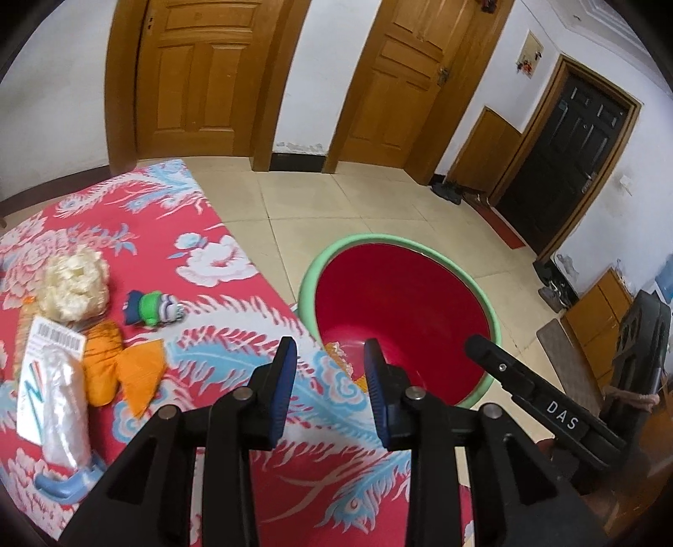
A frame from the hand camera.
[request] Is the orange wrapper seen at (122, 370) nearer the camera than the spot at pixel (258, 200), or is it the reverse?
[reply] orange wrapper seen at (122, 370)
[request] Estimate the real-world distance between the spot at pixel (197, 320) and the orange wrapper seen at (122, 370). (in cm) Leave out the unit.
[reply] 7.0
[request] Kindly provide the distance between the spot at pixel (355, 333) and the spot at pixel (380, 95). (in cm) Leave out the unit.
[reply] 170.4
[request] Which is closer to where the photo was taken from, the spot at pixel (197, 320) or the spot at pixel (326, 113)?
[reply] spot at pixel (197, 320)
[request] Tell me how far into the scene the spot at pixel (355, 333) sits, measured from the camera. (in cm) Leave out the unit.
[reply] 48.4
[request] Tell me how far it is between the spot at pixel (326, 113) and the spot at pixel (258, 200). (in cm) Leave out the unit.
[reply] 64.3
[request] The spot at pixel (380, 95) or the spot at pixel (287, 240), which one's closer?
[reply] spot at pixel (287, 240)
